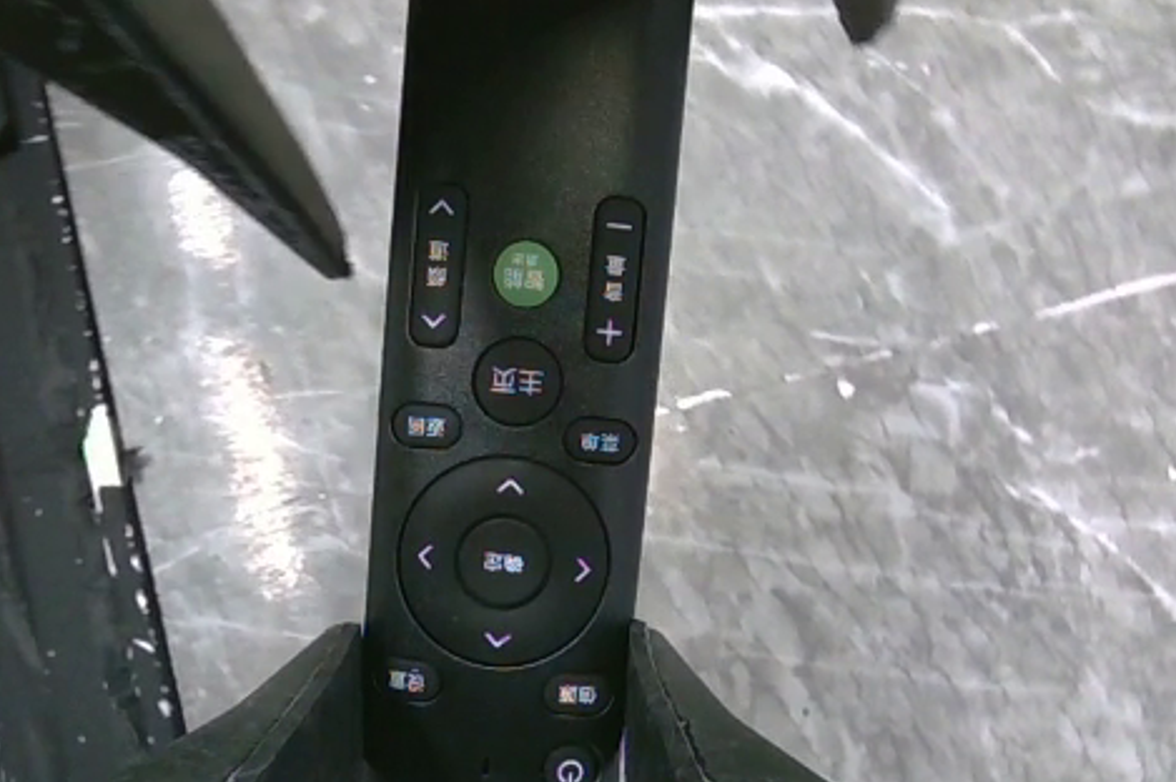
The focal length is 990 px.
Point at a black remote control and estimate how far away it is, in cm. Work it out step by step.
Position in the image: (545, 71)
Opposite edges: (385, 364), (655, 387)
Size in the image = √((655 − 385)² + (387 − 364)²) = 271 px
Real size ≈ 3.8 cm
Distance = focal length × real size / size in the image = 990 × 3.8 / 271 = 13.9 cm
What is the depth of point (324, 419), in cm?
35.1
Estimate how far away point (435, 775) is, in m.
0.144
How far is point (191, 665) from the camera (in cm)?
34.1
